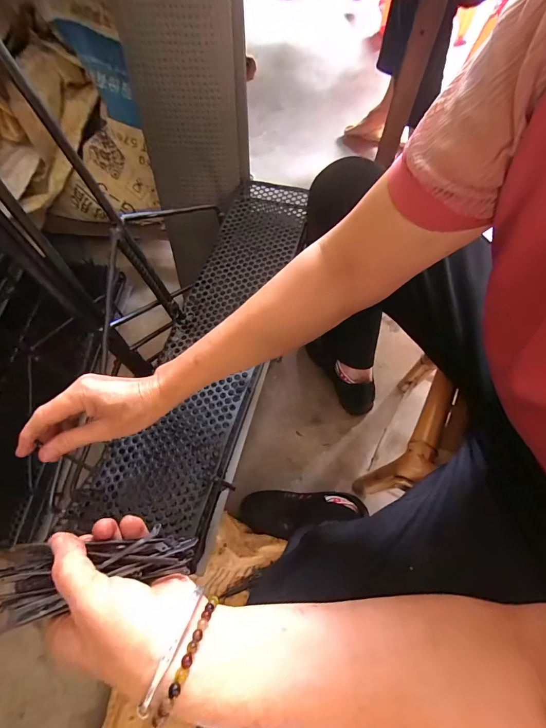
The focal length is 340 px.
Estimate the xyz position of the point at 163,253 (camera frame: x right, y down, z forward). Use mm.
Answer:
(-303, -306, 934)

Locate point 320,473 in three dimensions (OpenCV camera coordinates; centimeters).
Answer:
(10.3, 23.6, 72.7)

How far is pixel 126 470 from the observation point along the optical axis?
40.3cm

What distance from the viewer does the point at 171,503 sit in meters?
0.387

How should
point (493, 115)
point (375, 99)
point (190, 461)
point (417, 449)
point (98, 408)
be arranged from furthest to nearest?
point (375, 99), point (417, 449), point (190, 461), point (98, 408), point (493, 115)

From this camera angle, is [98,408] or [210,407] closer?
[98,408]

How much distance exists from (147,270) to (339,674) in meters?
0.430

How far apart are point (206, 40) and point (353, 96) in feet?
3.820

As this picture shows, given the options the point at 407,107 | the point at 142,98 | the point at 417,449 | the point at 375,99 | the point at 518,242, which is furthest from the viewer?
the point at 375,99

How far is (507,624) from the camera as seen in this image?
0.678 ft

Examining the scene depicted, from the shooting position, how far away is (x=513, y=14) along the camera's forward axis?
0.173 metres

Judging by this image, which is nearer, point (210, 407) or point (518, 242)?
point (518, 242)

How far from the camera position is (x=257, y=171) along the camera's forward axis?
115.3cm

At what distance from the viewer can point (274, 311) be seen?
1.071 ft

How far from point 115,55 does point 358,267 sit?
65.7cm

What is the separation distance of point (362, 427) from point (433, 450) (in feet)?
0.996

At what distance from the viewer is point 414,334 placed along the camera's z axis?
514 millimetres

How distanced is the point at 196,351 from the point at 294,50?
1.749m

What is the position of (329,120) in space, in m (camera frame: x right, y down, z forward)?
(0.219, -0.949, 1.312)

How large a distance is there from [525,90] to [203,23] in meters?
0.470

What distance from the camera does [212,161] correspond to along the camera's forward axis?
0.680m

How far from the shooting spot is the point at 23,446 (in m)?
0.305

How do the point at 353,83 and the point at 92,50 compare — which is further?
the point at 353,83
